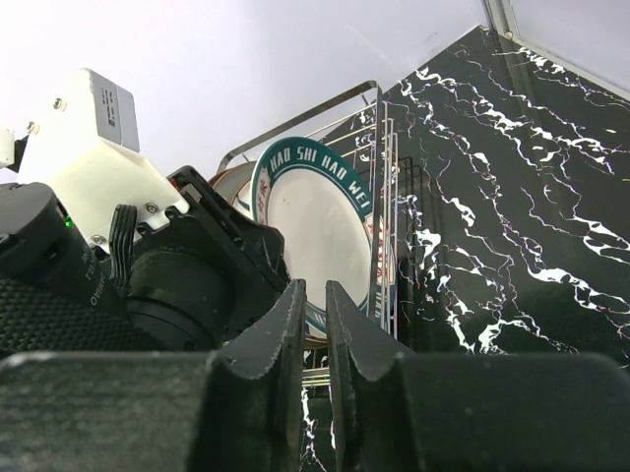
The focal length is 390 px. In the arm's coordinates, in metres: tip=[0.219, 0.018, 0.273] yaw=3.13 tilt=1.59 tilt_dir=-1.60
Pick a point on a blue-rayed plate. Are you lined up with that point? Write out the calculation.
Blue-rayed plate: at (309, 194)
Where the gripper would land if lowered vertically: (504, 439)
Offset right in the picture: about -0.075 m
Offset up in the picture: about 0.193 m
Picture right, in the arm's axes = (cos(yaw), sin(yaw)) = (cos(3.13), sin(3.13)) = (-1.000, 0.012)
Picture up, in the arm's axes = (-sin(yaw), cos(yaw)) = (-0.012, -1.000)
Move = offset right * picture right + offset up * picture up = -0.075 * (-1.000, 0.012) + 0.193 * (-0.012, -1.000) = (0.073, -0.194) m
Target = tip + move = (0.219, 0.018) + (0.073, -0.194) = (0.292, -0.176) m
Length of the move = sqrt(0.073^2 + (-0.194)^2) = 0.207 m
Lined up (within 0.02 m)? 0.207 >= 0.02, so no
